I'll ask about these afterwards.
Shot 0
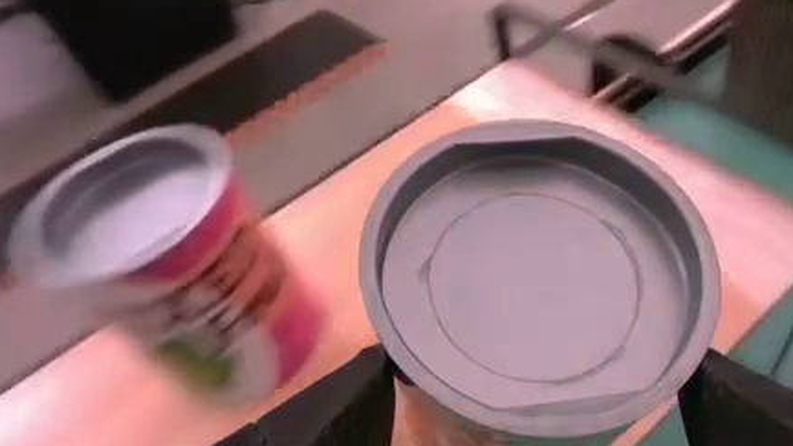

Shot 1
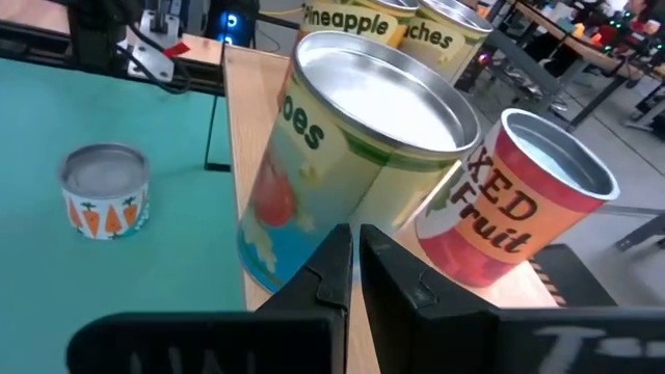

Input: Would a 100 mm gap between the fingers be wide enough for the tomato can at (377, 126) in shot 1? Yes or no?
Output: Yes.
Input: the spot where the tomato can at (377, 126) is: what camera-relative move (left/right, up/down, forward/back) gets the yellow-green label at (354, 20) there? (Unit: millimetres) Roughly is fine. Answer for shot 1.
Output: 0 mm right, 80 mm down, 97 mm back.
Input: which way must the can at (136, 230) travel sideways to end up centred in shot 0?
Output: Right.
